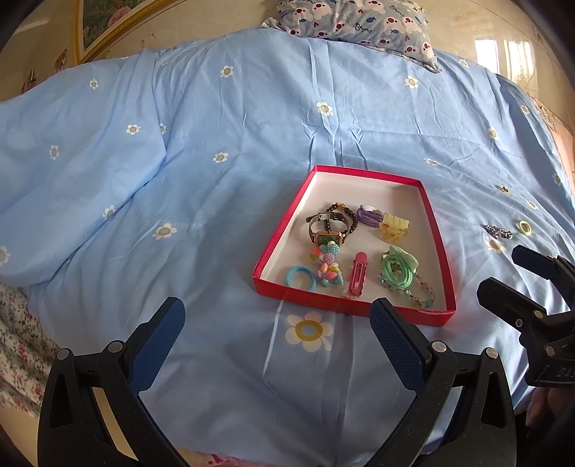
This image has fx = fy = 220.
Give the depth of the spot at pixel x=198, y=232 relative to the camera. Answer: 368 mm
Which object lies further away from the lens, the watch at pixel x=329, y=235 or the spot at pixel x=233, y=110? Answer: the spot at pixel x=233, y=110
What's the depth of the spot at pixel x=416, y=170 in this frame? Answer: 414 mm
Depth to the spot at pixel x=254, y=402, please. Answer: 162 mm
